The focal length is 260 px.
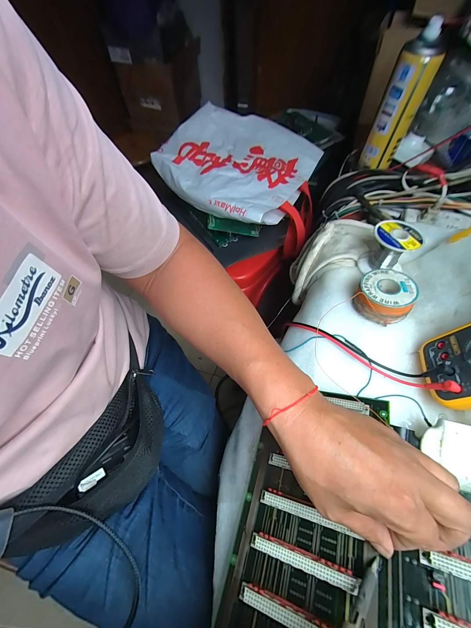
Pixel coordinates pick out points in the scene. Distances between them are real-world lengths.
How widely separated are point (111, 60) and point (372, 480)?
162.1 centimetres

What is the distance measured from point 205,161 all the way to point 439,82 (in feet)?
1.55

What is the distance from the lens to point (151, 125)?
1.30m

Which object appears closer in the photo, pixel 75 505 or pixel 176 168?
pixel 75 505

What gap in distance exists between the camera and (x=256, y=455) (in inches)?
11.87

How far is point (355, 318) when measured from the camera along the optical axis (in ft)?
1.19

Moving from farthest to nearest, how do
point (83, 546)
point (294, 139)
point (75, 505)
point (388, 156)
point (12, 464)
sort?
point (294, 139) → point (388, 156) → point (83, 546) → point (75, 505) → point (12, 464)

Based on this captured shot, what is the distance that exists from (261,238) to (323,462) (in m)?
0.56

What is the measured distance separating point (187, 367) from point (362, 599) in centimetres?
33.9

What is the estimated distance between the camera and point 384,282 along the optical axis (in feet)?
1.18

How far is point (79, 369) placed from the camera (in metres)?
0.26

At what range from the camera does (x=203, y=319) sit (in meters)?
0.26

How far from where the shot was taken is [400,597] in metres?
0.20

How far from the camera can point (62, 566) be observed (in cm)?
30.5

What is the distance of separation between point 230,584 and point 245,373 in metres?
0.19

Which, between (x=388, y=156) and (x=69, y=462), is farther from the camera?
(x=388, y=156)

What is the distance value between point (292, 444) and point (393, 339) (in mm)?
223

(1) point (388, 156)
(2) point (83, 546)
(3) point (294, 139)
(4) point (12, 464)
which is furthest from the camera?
(3) point (294, 139)

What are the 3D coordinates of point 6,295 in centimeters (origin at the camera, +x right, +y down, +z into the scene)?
(-13.8, -1.1, 16.0)

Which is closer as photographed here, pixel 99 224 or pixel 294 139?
pixel 99 224

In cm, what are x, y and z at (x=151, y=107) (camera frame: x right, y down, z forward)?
(-39.2, -97.1, 124.5)

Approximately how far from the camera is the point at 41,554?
311 mm

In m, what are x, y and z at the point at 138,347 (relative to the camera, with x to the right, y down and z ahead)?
(-0.142, 0.050, 0.390)
